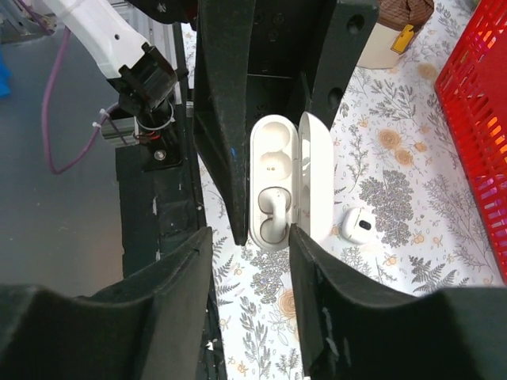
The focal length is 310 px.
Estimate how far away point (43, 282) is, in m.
0.458
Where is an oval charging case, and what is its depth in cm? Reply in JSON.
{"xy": [291, 162], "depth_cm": 15.4}
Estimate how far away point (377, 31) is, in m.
0.522
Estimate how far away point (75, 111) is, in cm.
56.8
